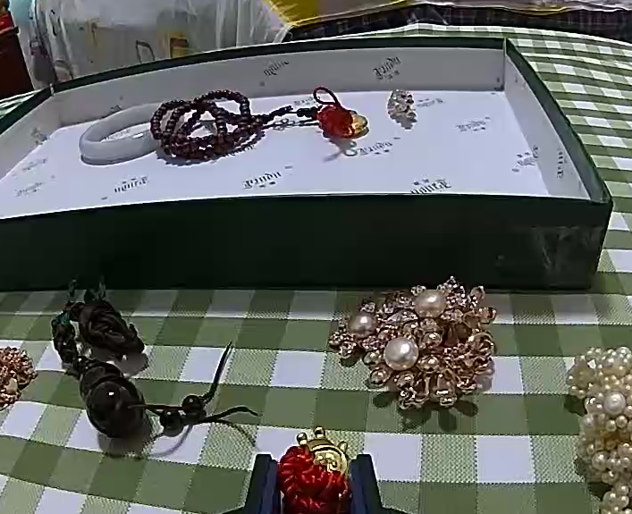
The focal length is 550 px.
Of the large gold-and-pearl brooch at (421,337) and the red knotted ornament at (314,498), the one in front from the camera's view is the red knotted ornament.
As the crow flies, the red knotted ornament at (314,498) to the red knot charm at (336,118) is 8.6 inches.
Seen from the camera, the shallow dark green tray at (242,248) lies at a depth of 7.2 inches.
The red knot charm at (336,118) appears at a camera distance of 11.3 inches.
The camera sees the surface at (39,413) at a depth of 6.1 inches.
As for the surface at (469,198) and the surface at (273,112), the farther away is the surface at (273,112).
From where the picture was taken, the surface at (278,121) is about 12.6 inches away.
